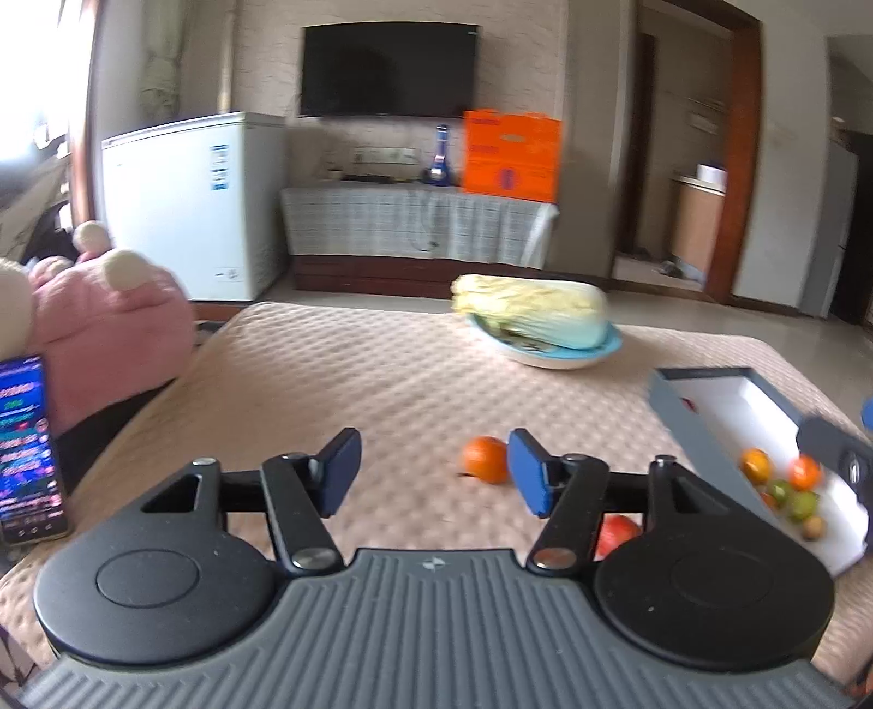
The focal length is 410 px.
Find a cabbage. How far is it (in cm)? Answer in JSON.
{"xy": [565, 313], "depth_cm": 48.5}
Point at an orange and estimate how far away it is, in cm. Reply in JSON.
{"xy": [483, 456], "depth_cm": 30.5}
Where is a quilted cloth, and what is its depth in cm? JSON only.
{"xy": [289, 375], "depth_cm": 42.8}
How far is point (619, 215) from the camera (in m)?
2.088
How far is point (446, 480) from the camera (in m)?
0.314
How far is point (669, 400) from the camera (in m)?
0.374
